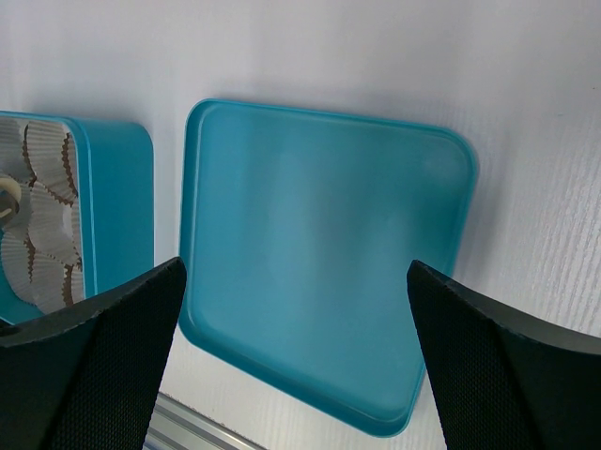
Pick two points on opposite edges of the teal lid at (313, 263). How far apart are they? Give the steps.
Real size ≈ 18.9 cm
Edges: (294, 397), (336, 114)
Size in the image = √((336 − 294)² + (397 − 114)²) = 286 px
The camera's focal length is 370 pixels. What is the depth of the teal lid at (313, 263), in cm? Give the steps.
Distance = focal length × real size / size in the image = 370 × 18.9 / 286 = 24.5 cm
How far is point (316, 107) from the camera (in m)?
0.217
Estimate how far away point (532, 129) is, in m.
0.168
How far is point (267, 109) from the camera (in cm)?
23.2
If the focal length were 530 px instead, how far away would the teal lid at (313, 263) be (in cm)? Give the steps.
Distance = focal length × real size / size in the image = 530 × 18.9 / 286 = 35.0 cm
